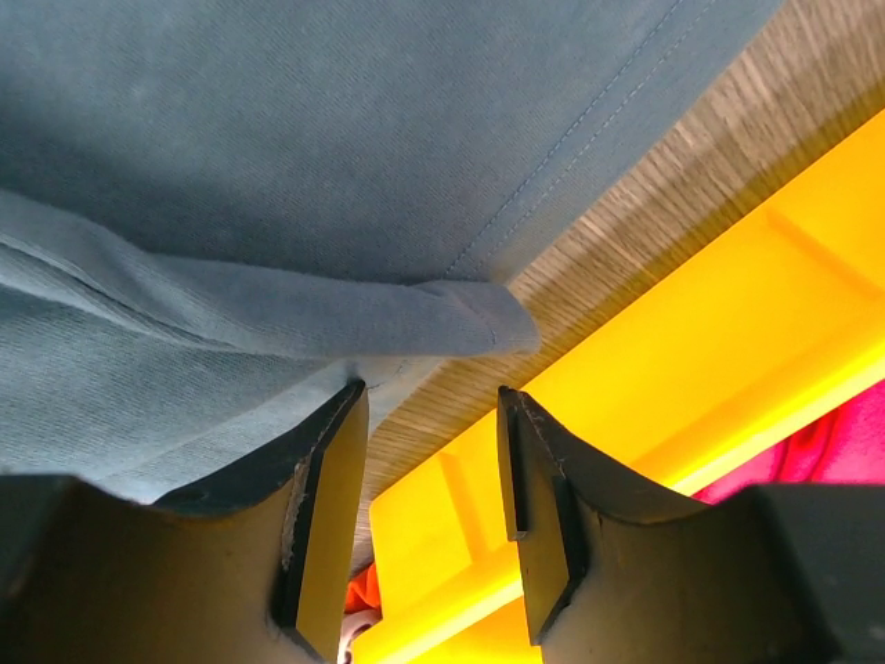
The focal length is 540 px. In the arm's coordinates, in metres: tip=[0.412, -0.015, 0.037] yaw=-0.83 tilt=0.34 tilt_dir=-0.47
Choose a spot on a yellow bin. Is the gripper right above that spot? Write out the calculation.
Yellow bin: pixel (761, 335)
Where the gripper would land: (415, 349)
Error right in the image ≈ 0.079 m
Error up in the image ≈ 0.021 m
Image right, in the arm's axes = (cos(yaw), sin(yaw)) = (cos(-0.83), sin(-0.83)) = (0.675, -0.738)
Image up, in the arm's axes = (-sin(yaw), cos(yaw)) = (0.738, 0.675)
Move = error right × image right + error up × image up = 0.079 × (0.675, -0.738) + 0.021 × (0.738, 0.675) = (0.069, -0.044) m
Goal = tip + move = (0.412, -0.015) + (0.069, -0.044) = (0.481, -0.059) m
Length of the move = √(0.069² + (-0.044)²) = 0.082 m
Lined up (within 0.02 m)? 0.082 ≥ 0.02, so no
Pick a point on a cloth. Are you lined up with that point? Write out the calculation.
Cloth: pixel (271, 201)
Where the gripper would land: (415, 349)
Error right in the image ≈ -0.031 m
Error up in the image ≈ 0.055 m
Image right, in the arm's axes = (cos(yaw), sin(yaw)) = (cos(-0.83), sin(-0.83)) = (0.675, -0.738)
Image up, in the arm's axes = (-sin(yaw), cos(yaw)) = (0.738, 0.675)
Move = error right × image right + error up × image up = -0.031 × (0.675, -0.738) + 0.055 × (0.738, 0.675) = (0.020, 0.060) m
Goal = tip + move = (0.412, -0.015) + (0.020, 0.060) = (0.432, 0.045) m
Length of the move = √(0.020² + 0.060²) = 0.063 m
Lined up (within 0.02 m)? 0.063 ≥ 0.02, so no
